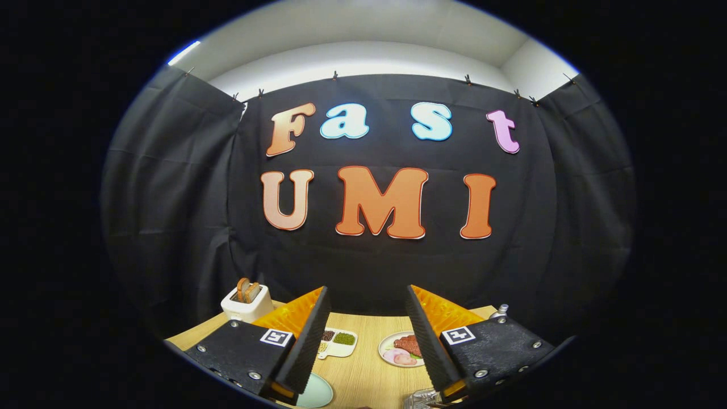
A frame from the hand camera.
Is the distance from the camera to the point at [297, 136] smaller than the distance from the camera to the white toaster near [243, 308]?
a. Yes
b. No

b

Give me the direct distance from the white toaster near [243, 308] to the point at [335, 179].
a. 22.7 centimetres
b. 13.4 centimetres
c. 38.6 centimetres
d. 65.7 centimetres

d

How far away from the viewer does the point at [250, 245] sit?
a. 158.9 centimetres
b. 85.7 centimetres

b

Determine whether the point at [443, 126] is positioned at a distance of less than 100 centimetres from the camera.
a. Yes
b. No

a

